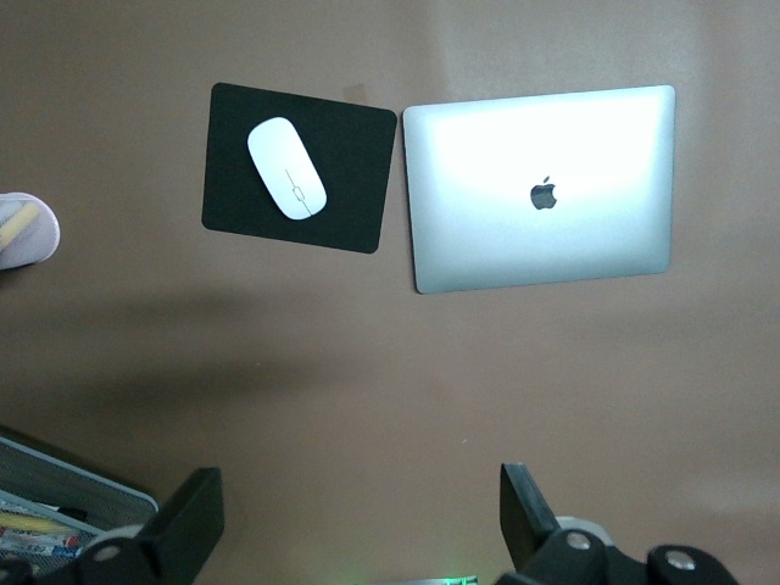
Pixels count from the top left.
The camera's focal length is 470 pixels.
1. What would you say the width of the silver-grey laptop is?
Somewhere near 20.9 cm.
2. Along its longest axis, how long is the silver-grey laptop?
About 30.2 cm, I think.
